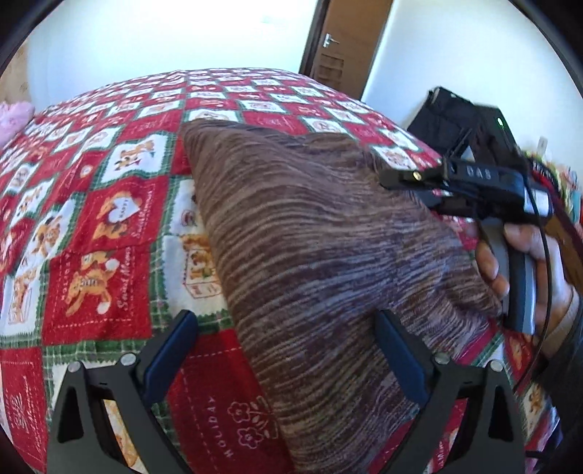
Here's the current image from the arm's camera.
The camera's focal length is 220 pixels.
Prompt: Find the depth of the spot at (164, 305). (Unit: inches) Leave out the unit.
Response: 4.3

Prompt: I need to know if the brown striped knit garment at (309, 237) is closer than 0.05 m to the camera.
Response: Nope.

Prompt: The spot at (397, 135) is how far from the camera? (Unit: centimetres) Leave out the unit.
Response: 41.6

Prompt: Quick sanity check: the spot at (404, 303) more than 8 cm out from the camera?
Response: Yep.

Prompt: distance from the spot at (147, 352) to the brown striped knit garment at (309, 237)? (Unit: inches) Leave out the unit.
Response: 3.6

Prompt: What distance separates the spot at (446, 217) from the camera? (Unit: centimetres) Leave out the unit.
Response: 23.6

